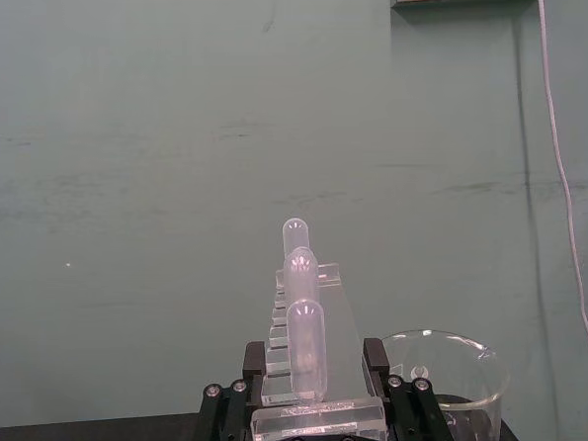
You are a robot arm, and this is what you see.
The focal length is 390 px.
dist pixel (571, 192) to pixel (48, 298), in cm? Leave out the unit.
101.9
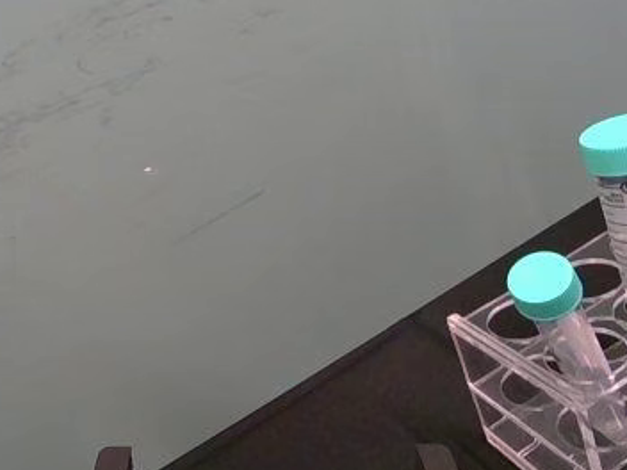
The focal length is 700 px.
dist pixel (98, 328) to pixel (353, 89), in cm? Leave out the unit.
39.1
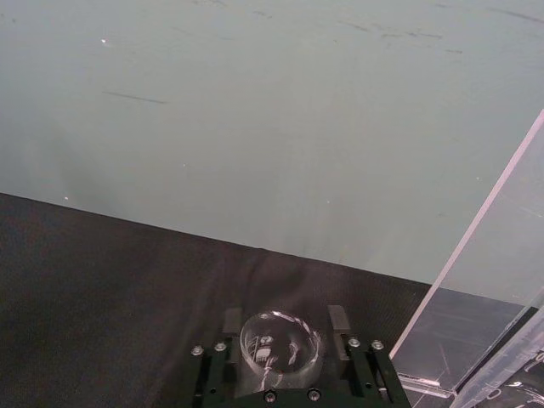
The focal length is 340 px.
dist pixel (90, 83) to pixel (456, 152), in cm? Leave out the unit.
66.9
